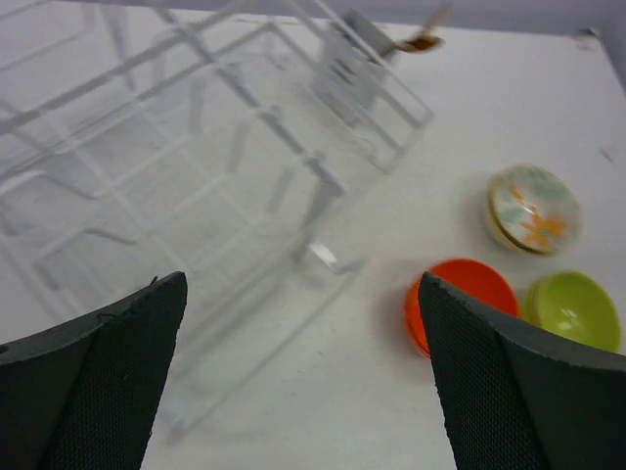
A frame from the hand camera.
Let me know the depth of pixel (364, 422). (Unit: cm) about 41.4 centimeters
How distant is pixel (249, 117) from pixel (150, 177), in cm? about 15.4 centimeters
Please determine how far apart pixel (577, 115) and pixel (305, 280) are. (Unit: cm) about 54.9 centimeters
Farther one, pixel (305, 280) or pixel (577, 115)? pixel (577, 115)
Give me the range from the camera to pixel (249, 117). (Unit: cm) about 52.2 centimeters
